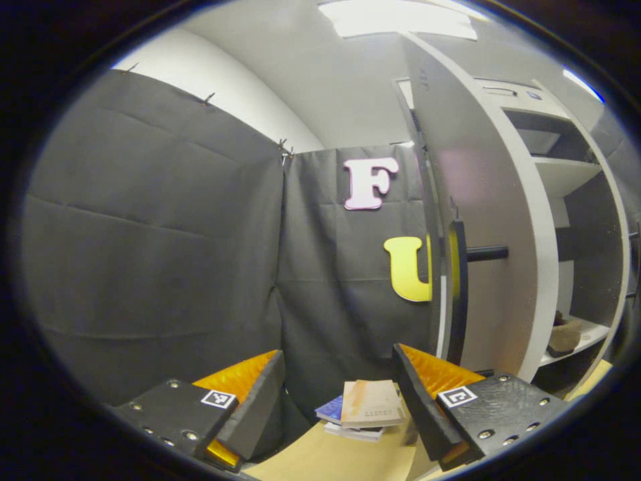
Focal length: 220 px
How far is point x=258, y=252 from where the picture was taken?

about 89.4 cm

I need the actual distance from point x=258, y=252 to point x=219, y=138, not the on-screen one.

about 61.3 cm

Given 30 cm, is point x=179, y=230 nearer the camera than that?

no

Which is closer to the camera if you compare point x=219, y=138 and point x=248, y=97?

point x=219, y=138

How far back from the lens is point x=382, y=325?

about 79.4 cm

